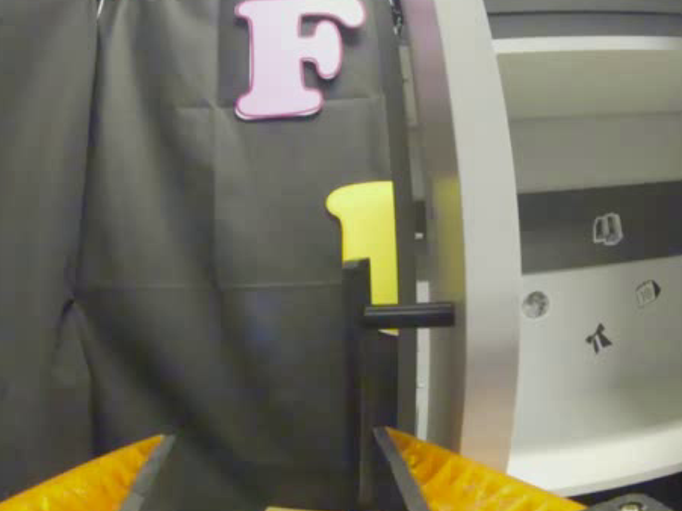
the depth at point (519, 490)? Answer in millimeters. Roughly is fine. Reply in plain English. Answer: 104 millimeters or so.
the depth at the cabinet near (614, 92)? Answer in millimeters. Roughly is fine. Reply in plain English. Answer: 480 millimeters or so.
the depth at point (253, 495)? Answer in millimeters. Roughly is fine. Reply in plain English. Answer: 863 millimeters or so.
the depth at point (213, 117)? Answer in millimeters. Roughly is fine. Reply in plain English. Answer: 890 millimeters or so.
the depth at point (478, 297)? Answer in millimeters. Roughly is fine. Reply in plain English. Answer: 125 millimeters or so.
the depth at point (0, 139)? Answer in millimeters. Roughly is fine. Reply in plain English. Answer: 671 millimeters or so.
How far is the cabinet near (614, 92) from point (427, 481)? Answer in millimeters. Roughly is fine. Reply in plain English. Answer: ~549 millimeters
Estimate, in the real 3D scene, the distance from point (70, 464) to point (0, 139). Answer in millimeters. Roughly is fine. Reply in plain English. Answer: About 704 millimeters apart.
